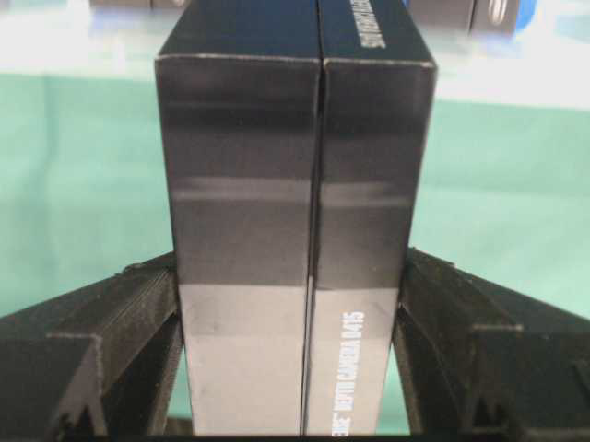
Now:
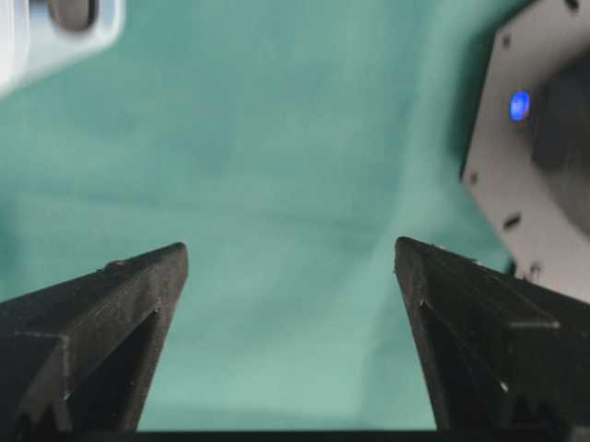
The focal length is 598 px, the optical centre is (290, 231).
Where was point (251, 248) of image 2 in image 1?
out of view
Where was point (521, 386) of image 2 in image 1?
on the gripper
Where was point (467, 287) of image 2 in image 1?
on the gripper
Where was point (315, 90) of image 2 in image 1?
out of view
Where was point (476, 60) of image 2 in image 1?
out of view
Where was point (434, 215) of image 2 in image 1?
out of view
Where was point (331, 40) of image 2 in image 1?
out of view
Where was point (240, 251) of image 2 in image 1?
out of view
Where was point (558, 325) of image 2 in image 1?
on the gripper
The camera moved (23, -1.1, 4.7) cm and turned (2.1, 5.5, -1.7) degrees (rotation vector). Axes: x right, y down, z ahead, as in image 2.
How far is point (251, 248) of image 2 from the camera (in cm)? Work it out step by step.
Match in image 1: out of view, so can't triangulate
Depth ≈ 40.2 cm
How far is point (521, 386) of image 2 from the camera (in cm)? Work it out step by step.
Match in image 1: it moves with the camera, so can't triangulate
Depth ≈ 9.1 cm
